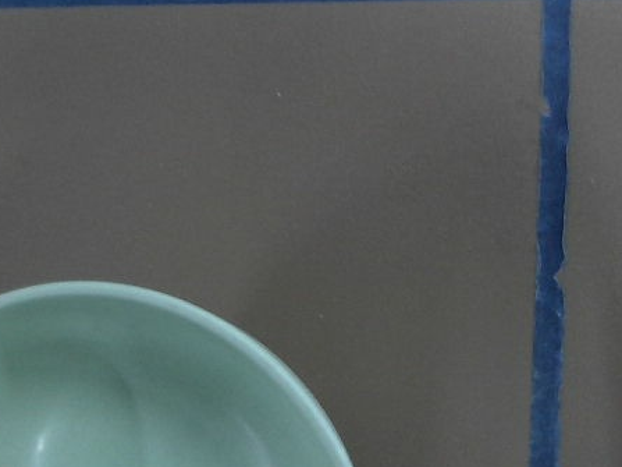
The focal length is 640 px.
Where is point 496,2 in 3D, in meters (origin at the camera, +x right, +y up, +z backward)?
(0.065, 0.082, -0.225)

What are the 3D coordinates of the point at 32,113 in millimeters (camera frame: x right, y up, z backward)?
(-109, 47, -252)

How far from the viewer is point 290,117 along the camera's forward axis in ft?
0.774

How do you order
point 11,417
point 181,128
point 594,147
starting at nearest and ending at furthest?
point 11,417 < point 594,147 < point 181,128

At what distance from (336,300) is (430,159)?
0.060 m

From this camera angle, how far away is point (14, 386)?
0.642 ft

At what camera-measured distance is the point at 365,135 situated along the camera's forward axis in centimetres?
23.1

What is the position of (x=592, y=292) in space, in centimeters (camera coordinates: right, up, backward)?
(9.5, -2.0, -21.8)

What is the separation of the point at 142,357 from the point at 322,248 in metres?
0.073

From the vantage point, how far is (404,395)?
0.227m

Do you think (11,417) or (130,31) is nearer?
(11,417)

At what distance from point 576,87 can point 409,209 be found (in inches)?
2.79

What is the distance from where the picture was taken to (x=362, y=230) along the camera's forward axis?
23.1cm

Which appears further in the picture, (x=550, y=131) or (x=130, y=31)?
(x=130, y=31)

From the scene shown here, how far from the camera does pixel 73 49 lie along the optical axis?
9.84 inches

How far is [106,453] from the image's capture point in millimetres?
207

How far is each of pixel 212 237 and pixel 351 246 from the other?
0.052m

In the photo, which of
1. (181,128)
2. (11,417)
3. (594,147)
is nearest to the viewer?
(11,417)

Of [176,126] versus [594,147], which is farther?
[176,126]

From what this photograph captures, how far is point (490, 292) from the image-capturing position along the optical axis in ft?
0.733

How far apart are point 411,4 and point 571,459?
0.547ft

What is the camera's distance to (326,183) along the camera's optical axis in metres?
0.233

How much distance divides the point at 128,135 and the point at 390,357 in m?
0.128
